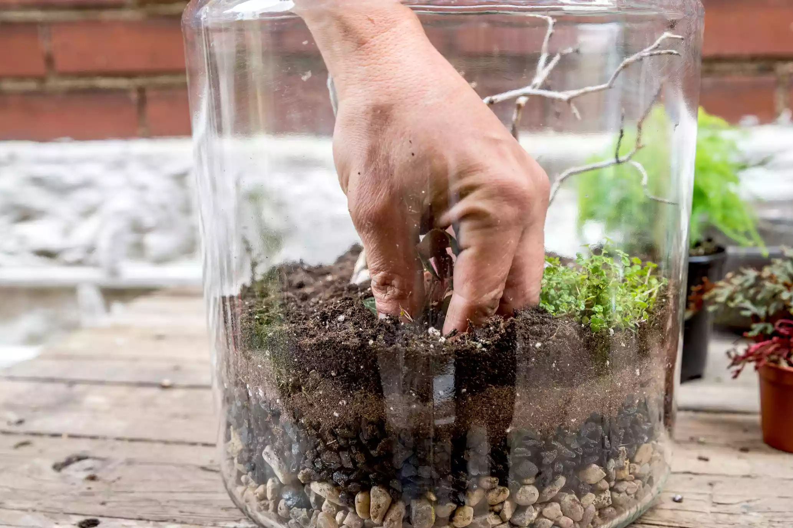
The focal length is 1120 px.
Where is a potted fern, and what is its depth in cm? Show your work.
Location: (705, 216)
Edge pixels: (655, 111), (702, 374)
Apparent size = √((702 - 655)² + (374 - 111)²) = 267 px
Actual size ≈ 20.3 cm
Distance from the camera = focal length · actual size / apparent size = 1120 · 20.3 / 267 = 85.2 cm
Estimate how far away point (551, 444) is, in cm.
59.4
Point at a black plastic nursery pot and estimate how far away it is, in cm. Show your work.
Location: (700, 317)
Edge pixels: (689, 380), (708, 255)
Apparent size = √((708 - 689)² + (380 - 255)²) = 126 px
Actual size ≈ 9.5 cm
Distance from the camera = focal length · actual size / apparent size = 1120 · 9.5 / 126 = 84.4 cm
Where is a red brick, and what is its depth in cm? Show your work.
Location: (117, 46)
Edge pixels: (52, 46), (182, 45)
Apparent size = √((182 - 52)² + (46 - 45)²) = 130 px
Actual size ≈ 12.3 cm
Distance from the camera = focal length · actual size / apparent size = 1120 · 12.3 / 130 = 106.0 cm
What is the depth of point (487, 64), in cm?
66.7
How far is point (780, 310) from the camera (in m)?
0.75
